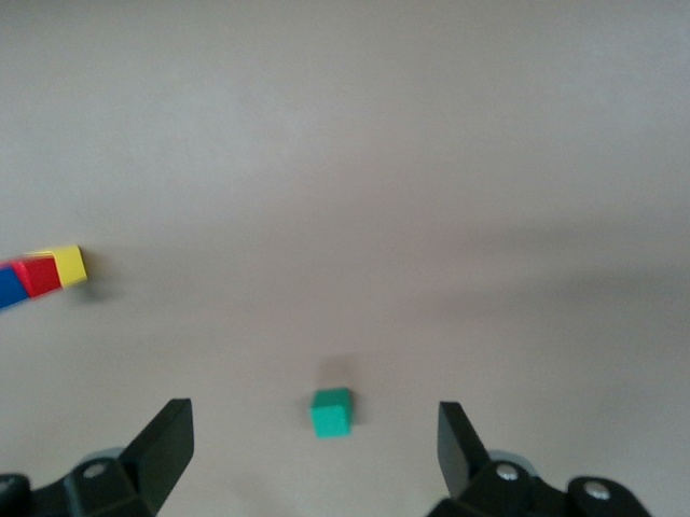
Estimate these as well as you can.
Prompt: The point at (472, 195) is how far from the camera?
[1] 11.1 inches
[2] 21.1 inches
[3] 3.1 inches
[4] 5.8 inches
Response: 2

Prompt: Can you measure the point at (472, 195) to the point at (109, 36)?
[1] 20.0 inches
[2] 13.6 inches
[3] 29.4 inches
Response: 1

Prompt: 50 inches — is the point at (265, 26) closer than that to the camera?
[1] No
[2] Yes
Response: 2

